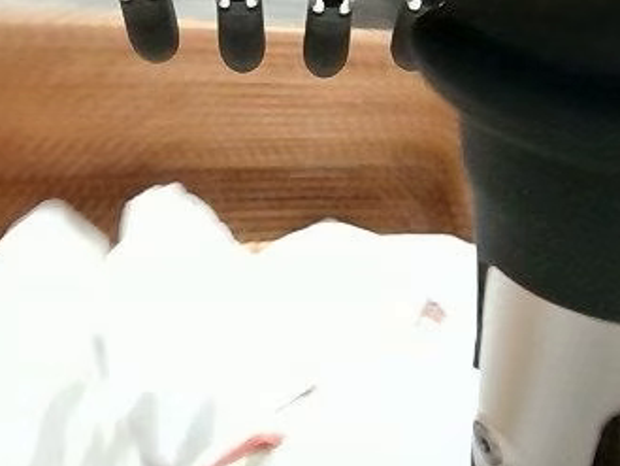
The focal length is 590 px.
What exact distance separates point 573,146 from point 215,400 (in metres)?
0.17

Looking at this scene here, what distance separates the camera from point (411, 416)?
221mm

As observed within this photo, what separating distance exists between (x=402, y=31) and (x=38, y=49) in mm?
164

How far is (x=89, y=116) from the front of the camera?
0.913ft

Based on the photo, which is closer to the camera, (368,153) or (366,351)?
(366,351)

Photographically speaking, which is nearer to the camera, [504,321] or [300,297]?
[504,321]

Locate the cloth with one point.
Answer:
(225, 434)

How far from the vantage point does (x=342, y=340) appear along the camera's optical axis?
231mm

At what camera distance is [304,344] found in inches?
8.84

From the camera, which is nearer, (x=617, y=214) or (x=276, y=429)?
(x=617, y=214)

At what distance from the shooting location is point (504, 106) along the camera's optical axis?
0.06 metres

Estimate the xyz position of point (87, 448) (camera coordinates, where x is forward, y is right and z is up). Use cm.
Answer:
(18.6, -7.0, -6.7)

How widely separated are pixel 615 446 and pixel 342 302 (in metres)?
0.16

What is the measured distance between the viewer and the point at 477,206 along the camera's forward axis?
0.07 metres

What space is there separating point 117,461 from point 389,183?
0.719ft

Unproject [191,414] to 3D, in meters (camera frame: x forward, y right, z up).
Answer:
(0.200, -0.040, -0.060)

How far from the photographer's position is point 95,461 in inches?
7.27

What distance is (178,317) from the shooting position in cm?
20.9
